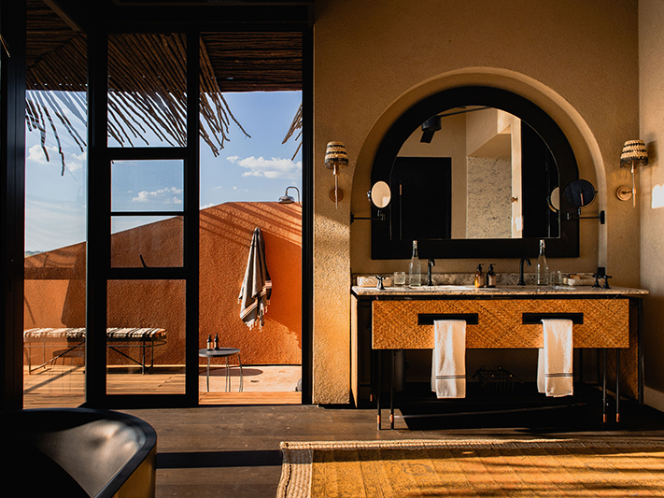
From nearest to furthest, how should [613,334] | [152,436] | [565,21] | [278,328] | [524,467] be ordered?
[152,436]
[524,467]
[613,334]
[565,21]
[278,328]

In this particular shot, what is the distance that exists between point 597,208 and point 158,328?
3396 mm

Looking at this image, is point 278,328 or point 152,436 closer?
point 152,436

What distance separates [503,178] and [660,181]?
1.02m

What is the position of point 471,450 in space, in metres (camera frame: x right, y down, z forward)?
(0.78, 1.13, 2.59)

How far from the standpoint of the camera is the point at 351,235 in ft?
11.5

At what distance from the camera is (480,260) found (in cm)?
349

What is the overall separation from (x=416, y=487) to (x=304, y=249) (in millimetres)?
1787

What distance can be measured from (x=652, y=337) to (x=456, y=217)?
1578 mm

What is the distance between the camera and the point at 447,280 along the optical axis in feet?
11.3

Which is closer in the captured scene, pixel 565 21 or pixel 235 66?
pixel 565 21

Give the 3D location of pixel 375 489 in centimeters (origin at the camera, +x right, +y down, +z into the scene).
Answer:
(20, 112, 216)

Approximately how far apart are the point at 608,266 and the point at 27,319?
383 cm

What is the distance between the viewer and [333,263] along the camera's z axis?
3.37 metres

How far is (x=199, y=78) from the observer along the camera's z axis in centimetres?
345

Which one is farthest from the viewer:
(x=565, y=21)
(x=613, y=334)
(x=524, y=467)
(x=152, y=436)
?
(x=565, y=21)

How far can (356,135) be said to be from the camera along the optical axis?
133 inches

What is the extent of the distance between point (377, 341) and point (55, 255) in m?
2.08

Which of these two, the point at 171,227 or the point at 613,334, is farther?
the point at 171,227

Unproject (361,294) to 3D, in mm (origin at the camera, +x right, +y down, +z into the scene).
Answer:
(189, 289, 2932)

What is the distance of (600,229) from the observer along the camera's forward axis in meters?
3.49

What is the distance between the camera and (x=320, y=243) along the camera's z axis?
338cm

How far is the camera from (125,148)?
11.3ft
